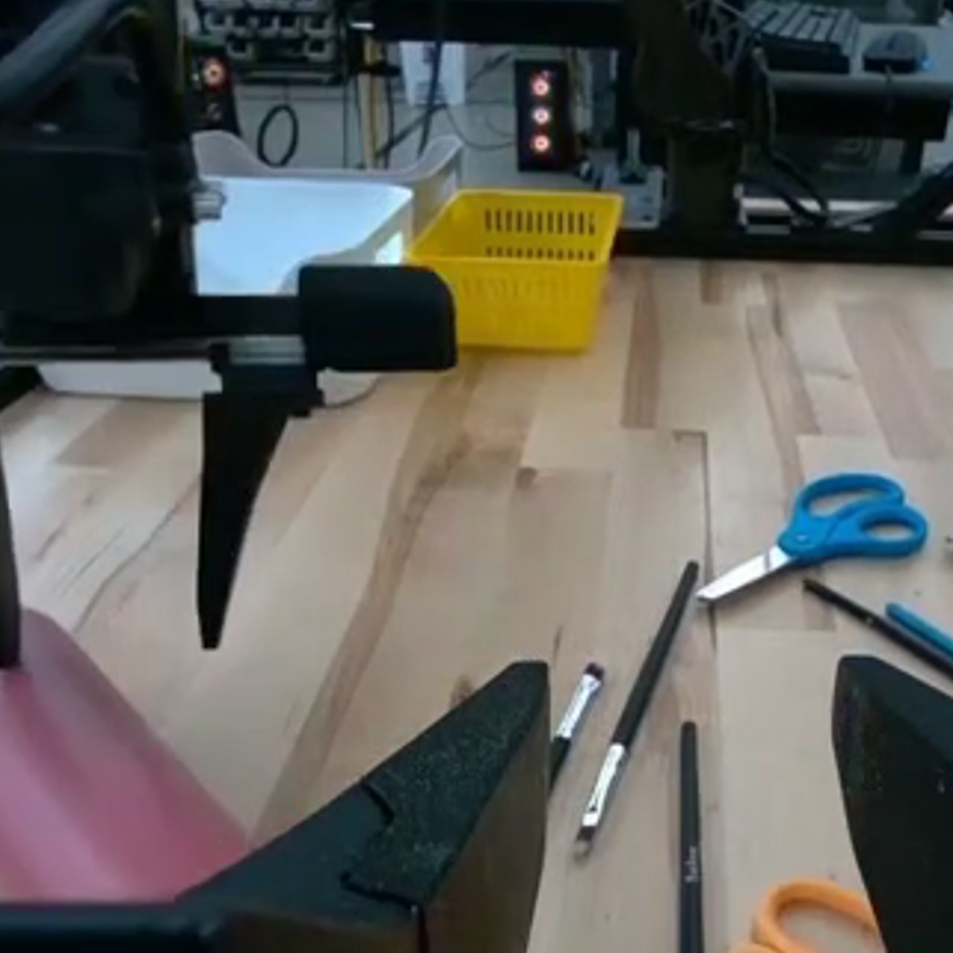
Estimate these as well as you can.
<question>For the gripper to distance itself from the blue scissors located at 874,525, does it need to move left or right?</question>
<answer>left</answer>
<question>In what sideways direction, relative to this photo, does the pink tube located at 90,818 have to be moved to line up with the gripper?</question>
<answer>right</answer>
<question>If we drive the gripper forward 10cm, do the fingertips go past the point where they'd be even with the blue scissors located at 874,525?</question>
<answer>no</answer>
